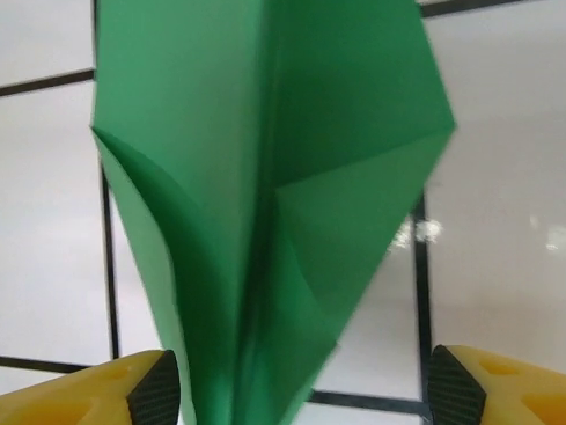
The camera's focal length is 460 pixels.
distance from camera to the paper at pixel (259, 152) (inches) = 5.0
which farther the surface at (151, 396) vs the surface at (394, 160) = surface at (394, 160)
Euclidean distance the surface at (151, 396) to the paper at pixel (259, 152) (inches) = 2.8
